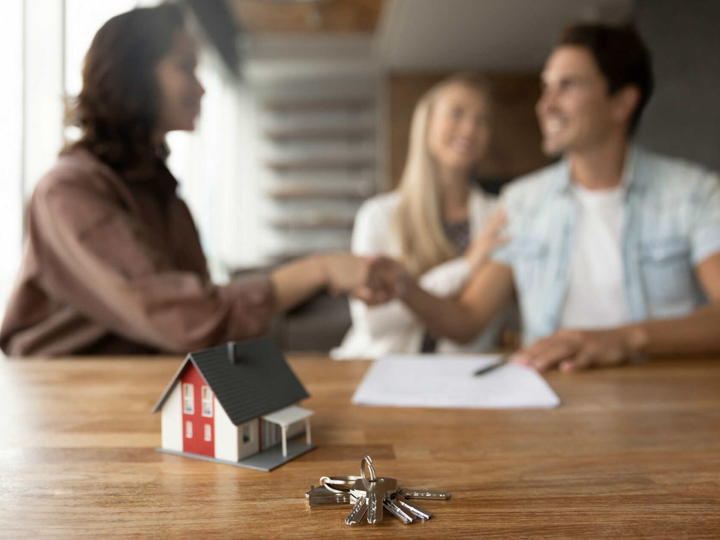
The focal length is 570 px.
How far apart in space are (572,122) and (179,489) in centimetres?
154

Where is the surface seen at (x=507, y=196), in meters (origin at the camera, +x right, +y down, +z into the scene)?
(0.46, -0.23, 1.79)

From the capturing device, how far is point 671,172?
154 centimetres

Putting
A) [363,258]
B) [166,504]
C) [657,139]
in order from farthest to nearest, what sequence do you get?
[657,139] → [363,258] → [166,504]

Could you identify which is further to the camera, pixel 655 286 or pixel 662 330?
pixel 655 286

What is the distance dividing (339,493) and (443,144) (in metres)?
1.96

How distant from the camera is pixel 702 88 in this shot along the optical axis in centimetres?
286

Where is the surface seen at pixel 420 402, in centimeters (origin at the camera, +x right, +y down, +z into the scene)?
(8, 17, 72)

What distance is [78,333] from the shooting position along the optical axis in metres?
1.17

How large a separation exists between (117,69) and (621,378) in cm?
110

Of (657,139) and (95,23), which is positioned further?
(657,139)

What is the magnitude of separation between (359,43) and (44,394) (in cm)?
512

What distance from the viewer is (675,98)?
3.19 meters

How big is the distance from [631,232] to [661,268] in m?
0.12

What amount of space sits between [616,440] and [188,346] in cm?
77

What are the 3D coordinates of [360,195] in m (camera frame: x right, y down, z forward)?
(0.00, -0.78, 5.99)

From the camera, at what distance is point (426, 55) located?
4818mm

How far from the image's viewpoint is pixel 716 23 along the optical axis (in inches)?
105

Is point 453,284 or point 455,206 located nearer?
point 453,284

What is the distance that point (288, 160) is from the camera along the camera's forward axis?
6.01 metres

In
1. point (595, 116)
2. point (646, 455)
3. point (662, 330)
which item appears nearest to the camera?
point (646, 455)

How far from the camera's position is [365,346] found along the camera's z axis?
1.91m

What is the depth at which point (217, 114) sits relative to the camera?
4.71 metres
